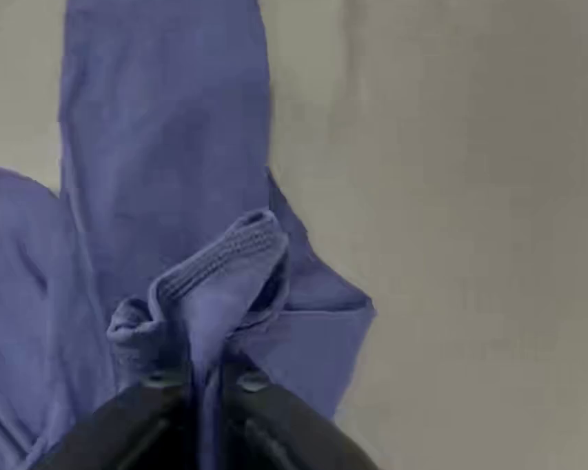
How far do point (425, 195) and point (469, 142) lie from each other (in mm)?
41

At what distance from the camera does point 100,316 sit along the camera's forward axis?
17.6 centimetres

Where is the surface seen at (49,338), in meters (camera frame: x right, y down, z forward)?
(-0.124, 0.058, 0.174)

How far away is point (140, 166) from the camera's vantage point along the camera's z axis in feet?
0.60

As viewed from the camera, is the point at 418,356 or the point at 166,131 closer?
the point at 418,356

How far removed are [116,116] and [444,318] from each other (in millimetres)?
190

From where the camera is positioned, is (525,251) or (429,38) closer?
(525,251)

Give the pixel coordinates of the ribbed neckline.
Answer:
(227,254)

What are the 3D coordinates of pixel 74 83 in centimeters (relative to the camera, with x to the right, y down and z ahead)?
(-12.6, -8.8, 19.0)

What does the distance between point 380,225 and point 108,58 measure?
0.594 ft

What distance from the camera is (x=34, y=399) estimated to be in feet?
0.55

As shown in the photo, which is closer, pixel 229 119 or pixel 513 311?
pixel 513 311

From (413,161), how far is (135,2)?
0.643 ft

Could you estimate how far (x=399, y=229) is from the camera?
6.58 inches

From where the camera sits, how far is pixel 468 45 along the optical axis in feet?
0.66

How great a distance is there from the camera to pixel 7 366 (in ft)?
0.56

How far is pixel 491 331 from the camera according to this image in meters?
0.16

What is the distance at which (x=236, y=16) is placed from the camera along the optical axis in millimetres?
208
